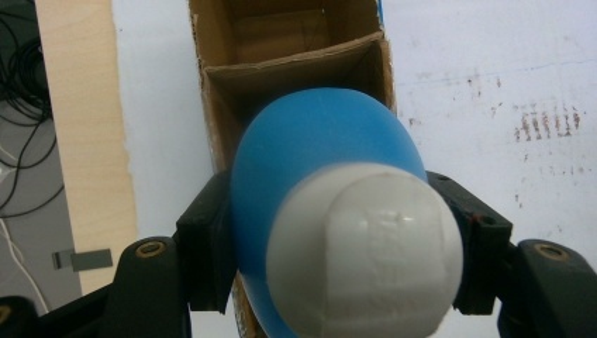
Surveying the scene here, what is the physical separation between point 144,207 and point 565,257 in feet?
1.180

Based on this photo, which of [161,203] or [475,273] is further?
[161,203]

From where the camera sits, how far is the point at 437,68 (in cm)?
32.5

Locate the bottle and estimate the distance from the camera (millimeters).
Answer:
(317, 157), 74 millimeters

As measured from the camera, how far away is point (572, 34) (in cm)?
32.8

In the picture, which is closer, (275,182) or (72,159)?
(275,182)

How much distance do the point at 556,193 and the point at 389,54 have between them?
0.302 meters

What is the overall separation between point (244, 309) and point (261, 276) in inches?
4.26

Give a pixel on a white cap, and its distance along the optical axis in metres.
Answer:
(366, 249), 0.054 metres

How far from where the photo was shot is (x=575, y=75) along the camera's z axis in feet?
1.075

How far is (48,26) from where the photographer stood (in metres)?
0.346

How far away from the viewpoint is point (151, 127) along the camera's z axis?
0.339 meters

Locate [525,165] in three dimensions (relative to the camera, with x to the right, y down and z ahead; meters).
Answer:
(0.246, -0.005, 0.328)

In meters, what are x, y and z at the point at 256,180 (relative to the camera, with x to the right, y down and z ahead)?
(-0.011, 0.003, 0.078)

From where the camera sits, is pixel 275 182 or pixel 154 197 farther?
pixel 154 197

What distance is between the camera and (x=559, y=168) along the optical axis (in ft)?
1.079

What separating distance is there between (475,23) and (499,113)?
100mm

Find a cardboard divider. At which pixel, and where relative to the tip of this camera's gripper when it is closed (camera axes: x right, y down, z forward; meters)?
[296,59], offset (-0.011, -0.064, 0.045)

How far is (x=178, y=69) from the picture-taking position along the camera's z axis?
1.098ft

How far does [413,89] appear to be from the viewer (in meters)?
0.324
